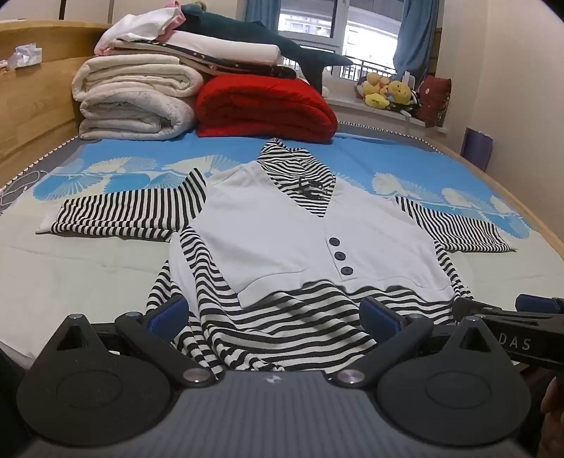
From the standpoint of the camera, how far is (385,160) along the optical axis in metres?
0.981

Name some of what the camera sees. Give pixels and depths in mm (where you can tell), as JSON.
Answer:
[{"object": "dark plush shark", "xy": [247, 35], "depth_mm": 918}, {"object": "wooden headboard", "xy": [35, 88]}, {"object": "red blanket", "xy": [264, 106], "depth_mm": 921}, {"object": "small garment", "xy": [282, 229], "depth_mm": 503}]

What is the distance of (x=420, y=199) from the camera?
2.350ft

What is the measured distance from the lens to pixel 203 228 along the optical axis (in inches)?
18.34

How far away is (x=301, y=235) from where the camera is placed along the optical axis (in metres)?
0.495

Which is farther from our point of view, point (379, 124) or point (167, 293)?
point (379, 124)

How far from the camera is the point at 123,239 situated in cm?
43.2

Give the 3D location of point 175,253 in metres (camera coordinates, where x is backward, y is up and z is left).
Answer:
(-0.401, -0.027, 0.163)

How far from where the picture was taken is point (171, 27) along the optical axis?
80.5 cm

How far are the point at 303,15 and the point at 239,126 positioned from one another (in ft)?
5.755

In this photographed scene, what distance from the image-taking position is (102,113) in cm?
85.6

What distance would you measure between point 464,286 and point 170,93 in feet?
3.727

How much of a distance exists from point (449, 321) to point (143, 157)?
92.2 centimetres

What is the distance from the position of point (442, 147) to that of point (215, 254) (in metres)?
1.580

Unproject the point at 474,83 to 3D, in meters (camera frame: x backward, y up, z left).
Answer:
(-1.151, 1.031, -1.332)

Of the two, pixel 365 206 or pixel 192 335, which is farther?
pixel 365 206

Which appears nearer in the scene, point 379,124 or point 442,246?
point 442,246

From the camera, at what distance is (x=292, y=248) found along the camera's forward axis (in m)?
0.456
